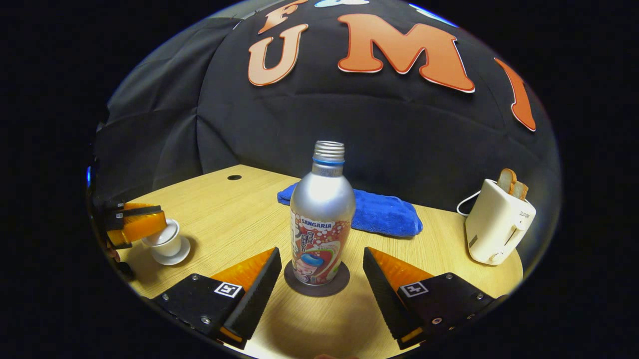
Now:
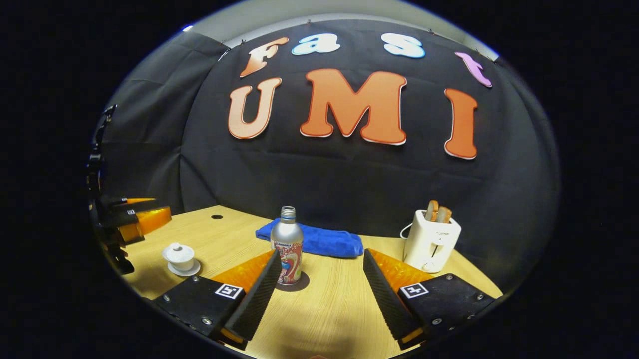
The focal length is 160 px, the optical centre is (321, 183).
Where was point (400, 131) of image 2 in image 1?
[467, 79]
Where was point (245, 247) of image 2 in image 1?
[260, 218]
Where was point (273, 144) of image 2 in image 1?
[303, 85]
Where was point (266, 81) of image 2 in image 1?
[289, 29]
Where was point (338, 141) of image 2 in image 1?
[391, 78]
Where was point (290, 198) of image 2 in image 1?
hidden
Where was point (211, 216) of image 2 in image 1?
[228, 177]
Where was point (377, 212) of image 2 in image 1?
[438, 176]
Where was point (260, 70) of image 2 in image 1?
[280, 23]
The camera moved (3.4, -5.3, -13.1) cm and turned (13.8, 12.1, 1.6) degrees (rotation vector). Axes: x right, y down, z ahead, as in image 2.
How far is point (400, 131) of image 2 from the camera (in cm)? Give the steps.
Same point in image 1: (467, 79)
Lens distortion: too large to triangulate
Depth ≈ 42.4 cm
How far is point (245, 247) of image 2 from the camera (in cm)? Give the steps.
Same point in image 1: (260, 218)
Lens distortion: too large to triangulate
Depth ≈ 37.3 cm
